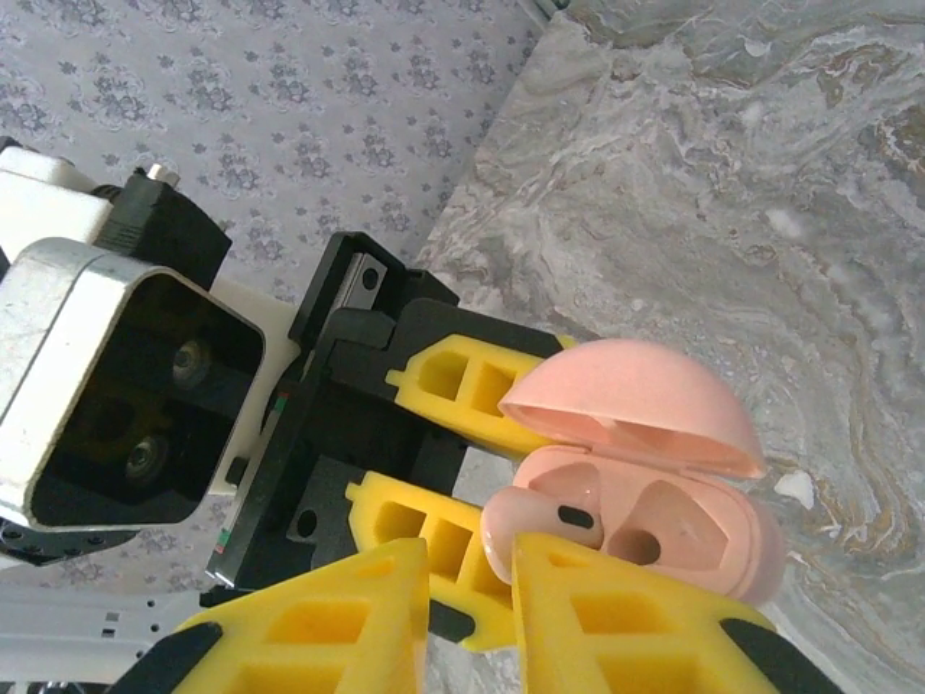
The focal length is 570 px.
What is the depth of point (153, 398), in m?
0.10
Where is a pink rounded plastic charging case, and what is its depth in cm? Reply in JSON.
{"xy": [646, 422], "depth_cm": 8.7}
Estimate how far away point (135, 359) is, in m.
0.09
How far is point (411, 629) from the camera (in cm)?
7.1
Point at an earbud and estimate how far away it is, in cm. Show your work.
Position in the image: (515, 509)
Opposite edges: (483, 544), (579, 507)
Apparent span = √((579 − 483)² + (544 − 507)²) = 103 px
Actual span ≈ 1.8 cm
Depth = focal length × actual span / apparent span = 570 × 1.8 / 103 = 10.0 cm
